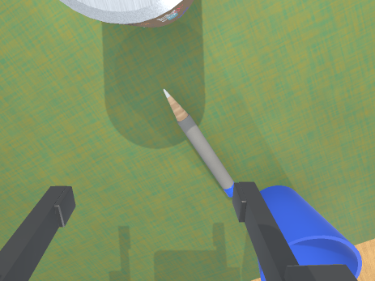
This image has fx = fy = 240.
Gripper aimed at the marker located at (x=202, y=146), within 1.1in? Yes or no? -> no
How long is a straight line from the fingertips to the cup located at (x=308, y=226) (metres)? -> 0.135m
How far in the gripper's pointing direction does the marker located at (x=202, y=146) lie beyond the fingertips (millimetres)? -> 99mm
